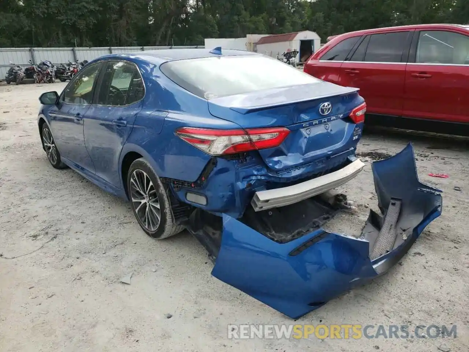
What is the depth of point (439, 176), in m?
4.809
